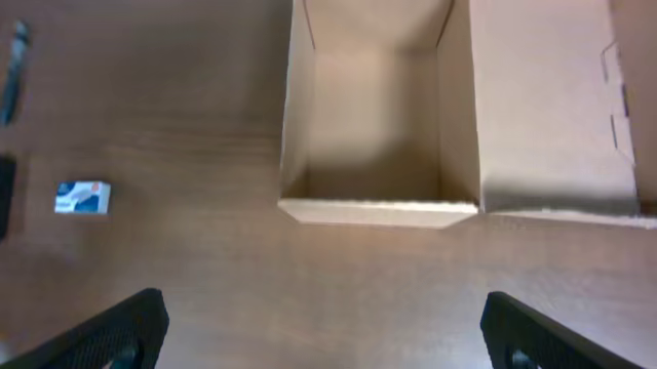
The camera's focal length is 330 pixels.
If we only count the gripper's forward direction, how far is the small blue-and-white box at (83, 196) from the fingertips, in meters?
The remaining forward travel before the fingers are even with the small blue-and-white box is 0.233 meters.
How far is the small blue-and-white box laterally from where the fingertips are, in meters?
Measured left/right from the fingertips, the small blue-and-white box sits 0.253 meters left.
